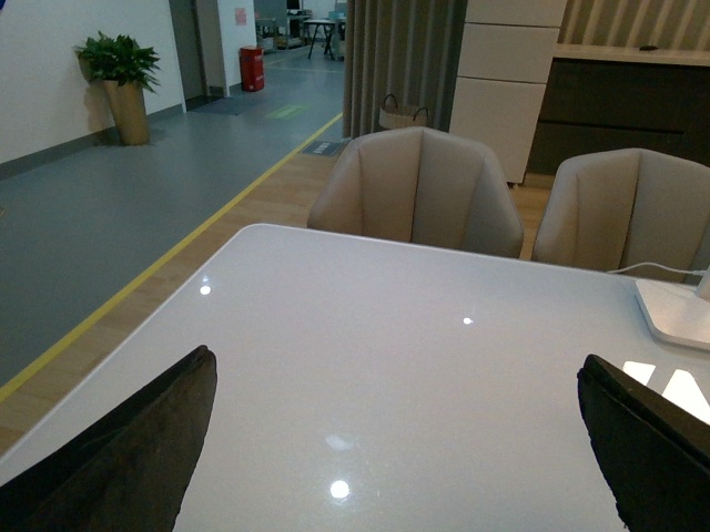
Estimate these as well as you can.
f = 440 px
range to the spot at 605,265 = 88.1 centimeters
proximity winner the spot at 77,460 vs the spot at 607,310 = The spot at 77,460
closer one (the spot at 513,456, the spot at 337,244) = The spot at 513,456
